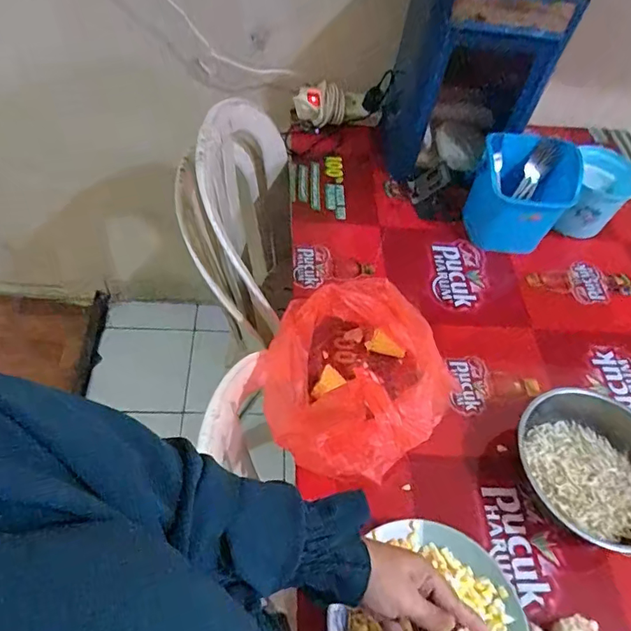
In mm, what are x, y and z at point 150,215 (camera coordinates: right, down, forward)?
(-460, -277, 1364)

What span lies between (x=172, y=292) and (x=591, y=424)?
50.21 inches

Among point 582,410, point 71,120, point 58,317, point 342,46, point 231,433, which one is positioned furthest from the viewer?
point 58,317

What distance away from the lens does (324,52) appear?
40.74 inches

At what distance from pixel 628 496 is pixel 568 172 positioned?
52.9 centimetres

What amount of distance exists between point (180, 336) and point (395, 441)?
120.3 centimetres

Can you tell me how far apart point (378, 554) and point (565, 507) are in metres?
0.33

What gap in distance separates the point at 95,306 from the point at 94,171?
0.43m

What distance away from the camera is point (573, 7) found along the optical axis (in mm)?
759

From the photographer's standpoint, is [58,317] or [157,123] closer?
[157,123]

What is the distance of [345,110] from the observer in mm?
1033

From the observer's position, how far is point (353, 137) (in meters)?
1.06

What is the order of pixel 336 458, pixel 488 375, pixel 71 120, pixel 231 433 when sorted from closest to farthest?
1. pixel 336 458
2. pixel 231 433
3. pixel 488 375
4. pixel 71 120

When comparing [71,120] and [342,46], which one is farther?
[71,120]

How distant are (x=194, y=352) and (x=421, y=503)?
1111 mm

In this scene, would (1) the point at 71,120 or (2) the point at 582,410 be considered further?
(1) the point at 71,120

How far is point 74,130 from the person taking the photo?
1.26 m

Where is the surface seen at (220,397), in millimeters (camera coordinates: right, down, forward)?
(-115, 99, 589)

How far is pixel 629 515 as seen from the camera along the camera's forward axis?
60.7cm

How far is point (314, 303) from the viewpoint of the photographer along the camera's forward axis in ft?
2.22

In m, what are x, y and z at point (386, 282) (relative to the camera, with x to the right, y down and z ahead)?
(0.097, -0.045, 0.678)

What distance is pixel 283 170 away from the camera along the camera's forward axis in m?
1.00

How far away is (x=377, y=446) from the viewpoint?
49.1cm
